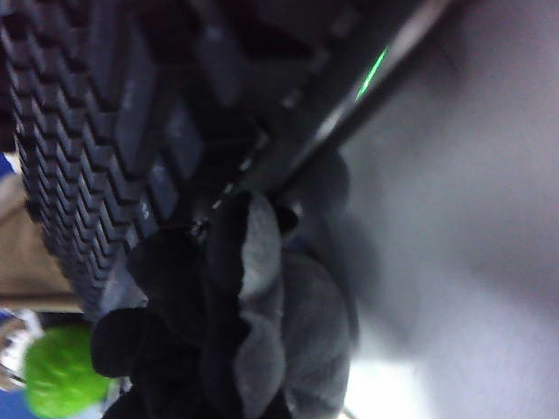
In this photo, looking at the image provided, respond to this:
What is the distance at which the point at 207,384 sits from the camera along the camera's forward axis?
0.081 meters

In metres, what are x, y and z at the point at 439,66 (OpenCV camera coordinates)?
(0.033, -0.029, 0.084)

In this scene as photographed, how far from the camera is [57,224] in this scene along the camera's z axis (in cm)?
25.1

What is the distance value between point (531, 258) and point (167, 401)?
89mm

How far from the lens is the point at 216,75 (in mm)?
76

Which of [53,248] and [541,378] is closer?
[541,378]

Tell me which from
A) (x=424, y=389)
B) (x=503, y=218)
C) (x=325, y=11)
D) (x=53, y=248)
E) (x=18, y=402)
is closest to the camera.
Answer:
(x=325, y=11)

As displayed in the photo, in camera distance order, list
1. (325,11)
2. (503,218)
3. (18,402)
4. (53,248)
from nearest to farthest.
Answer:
(325,11), (503,218), (53,248), (18,402)

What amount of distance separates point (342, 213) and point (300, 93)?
4.9 centimetres

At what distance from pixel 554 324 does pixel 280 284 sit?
56 mm

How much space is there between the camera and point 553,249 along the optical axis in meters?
0.077

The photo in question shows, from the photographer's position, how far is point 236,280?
86 millimetres

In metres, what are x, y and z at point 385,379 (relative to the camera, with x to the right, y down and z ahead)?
(0.032, 0.051, 0.124)

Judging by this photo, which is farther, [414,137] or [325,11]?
[414,137]

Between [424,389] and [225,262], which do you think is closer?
[225,262]

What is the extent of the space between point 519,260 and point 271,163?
0.184 ft

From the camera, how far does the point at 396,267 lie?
108mm

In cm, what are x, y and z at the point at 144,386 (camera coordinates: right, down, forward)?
(-3.6, 4.7, 10.9)

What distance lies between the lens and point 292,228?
0.116 metres

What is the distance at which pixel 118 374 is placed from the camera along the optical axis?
4.98 inches

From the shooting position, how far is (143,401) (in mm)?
111

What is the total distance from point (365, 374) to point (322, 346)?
25 millimetres

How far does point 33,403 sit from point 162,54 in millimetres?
369
